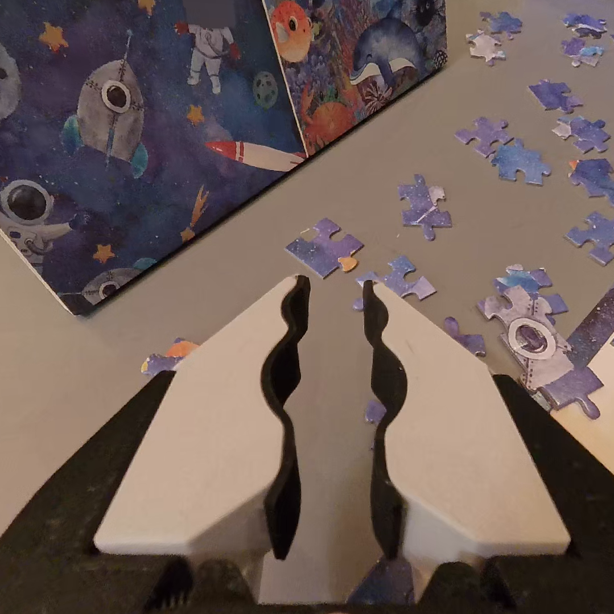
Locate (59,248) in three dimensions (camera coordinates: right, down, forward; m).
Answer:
(-0.098, -0.022, 0.196)

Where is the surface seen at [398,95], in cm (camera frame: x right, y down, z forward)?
(6.3, -13.9, 30.9)

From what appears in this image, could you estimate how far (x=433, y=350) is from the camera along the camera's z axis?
10.0 centimetres

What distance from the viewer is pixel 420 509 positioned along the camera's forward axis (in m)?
0.07

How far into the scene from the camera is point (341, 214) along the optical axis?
0.834 feet

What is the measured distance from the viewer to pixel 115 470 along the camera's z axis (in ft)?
0.25

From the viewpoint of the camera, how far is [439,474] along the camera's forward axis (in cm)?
7.1

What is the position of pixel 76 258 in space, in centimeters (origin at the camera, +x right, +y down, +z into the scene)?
(-9.4, -1.9, 20.2)

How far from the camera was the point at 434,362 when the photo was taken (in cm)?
9.6

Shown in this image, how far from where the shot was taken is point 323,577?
0.15 m

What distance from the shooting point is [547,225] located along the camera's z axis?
25.3cm

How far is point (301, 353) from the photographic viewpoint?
205 mm
